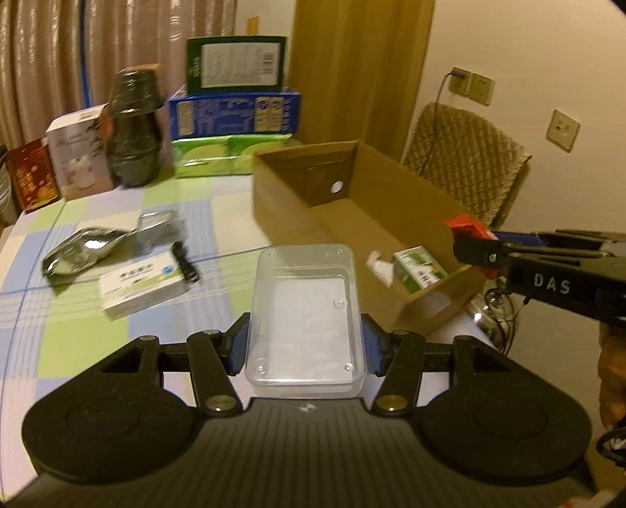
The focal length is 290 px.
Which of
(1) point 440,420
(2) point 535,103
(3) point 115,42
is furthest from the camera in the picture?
(3) point 115,42

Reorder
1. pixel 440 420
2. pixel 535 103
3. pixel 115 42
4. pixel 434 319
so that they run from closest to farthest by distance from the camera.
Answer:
pixel 440 420 → pixel 434 319 → pixel 535 103 → pixel 115 42

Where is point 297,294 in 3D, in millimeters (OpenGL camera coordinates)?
(-5, -23, -147)

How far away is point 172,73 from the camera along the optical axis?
119.1 cm

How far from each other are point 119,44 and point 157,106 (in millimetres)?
1084

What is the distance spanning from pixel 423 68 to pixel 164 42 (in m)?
1.214

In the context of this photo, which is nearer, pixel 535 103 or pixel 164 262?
pixel 164 262

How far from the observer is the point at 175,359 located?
0.088 m

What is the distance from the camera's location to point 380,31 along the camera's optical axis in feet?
2.301

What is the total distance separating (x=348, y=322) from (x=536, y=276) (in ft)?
0.337

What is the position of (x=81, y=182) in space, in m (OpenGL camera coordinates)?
(-0.501, 0.147, -0.494)

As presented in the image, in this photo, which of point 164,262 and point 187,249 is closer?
point 164,262

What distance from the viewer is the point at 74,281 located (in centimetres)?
35.1

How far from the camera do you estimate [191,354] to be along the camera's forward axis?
0.083 metres

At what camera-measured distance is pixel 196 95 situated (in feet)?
1.642

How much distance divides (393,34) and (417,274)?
804 mm

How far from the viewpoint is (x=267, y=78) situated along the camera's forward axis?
0.517m

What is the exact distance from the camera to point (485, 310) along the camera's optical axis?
60.5 cm

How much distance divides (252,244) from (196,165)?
26.5 cm

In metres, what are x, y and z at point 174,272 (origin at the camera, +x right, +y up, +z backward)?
(-0.180, -0.033, -0.370)

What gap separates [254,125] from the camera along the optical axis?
57.1cm

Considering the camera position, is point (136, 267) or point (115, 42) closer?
point (136, 267)

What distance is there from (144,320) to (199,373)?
0.320 meters
